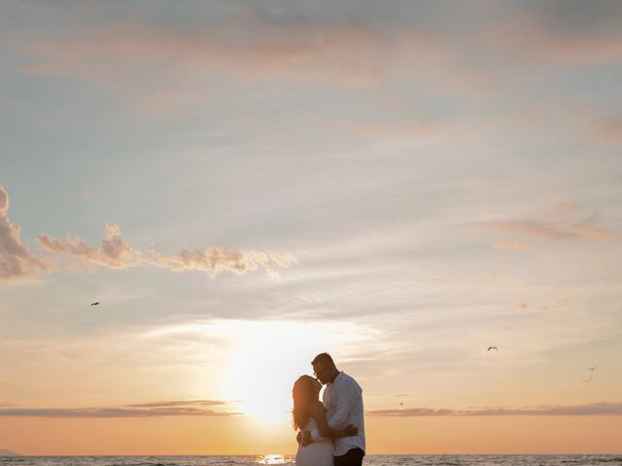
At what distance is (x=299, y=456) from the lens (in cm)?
892

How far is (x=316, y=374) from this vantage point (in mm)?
8898

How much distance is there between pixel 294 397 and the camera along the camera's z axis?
882cm

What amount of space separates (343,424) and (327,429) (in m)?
0.20

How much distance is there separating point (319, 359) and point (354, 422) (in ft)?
2.81

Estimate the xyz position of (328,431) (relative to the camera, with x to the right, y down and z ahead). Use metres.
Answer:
(0.21, 2.33, 8.72)

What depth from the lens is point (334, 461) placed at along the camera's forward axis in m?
8.87

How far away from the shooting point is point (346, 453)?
28.7ft

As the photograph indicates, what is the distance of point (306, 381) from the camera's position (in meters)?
8.82

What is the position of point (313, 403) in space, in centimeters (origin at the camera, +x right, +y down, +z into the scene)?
(3, 201, 878)

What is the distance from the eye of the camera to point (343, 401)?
8.70 meters

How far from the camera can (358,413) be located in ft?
29.0

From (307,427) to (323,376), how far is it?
64 cm

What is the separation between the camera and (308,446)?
8898 mm

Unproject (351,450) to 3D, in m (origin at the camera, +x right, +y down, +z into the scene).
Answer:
(0.47, 2.56, 8.74)
